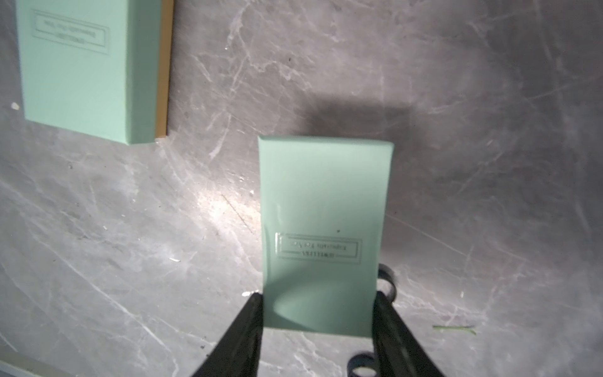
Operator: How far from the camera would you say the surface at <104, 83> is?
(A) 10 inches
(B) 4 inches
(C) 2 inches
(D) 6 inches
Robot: (B)
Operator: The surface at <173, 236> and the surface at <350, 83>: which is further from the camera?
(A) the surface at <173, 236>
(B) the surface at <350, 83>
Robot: (A)
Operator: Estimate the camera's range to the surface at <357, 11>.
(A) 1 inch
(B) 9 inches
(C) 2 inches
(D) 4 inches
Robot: (D)
